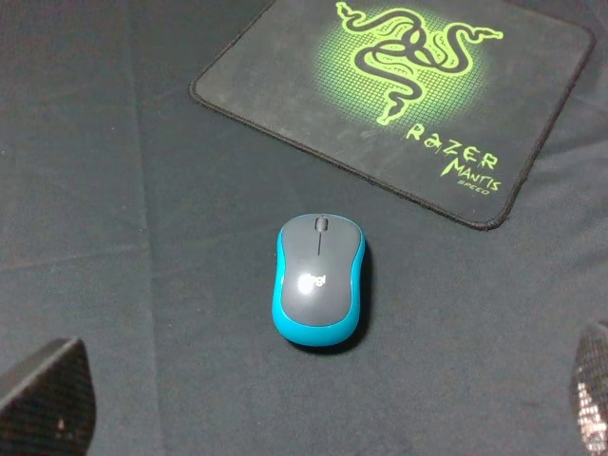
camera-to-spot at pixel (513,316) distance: 36.9 cm
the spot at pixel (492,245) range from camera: 39.8 cm
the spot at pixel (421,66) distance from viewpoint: 48.8 cm
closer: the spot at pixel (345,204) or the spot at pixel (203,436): The spot at pixel (203,436)
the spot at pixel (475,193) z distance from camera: 42.1 cm
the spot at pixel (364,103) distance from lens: 46.5 cm
